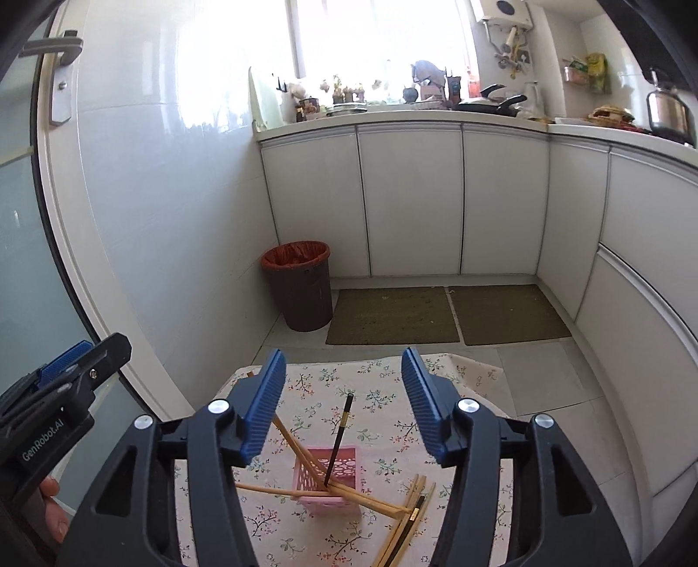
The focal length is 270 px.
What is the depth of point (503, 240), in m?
0.991
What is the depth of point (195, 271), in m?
0.646
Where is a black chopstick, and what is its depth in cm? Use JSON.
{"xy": [340, 434], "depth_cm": 27.6}
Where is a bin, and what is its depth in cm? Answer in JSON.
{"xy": [296, 268], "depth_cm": 89.1}
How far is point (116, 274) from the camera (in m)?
0.392
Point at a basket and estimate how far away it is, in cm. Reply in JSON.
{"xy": [345, 471], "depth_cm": 31.2}
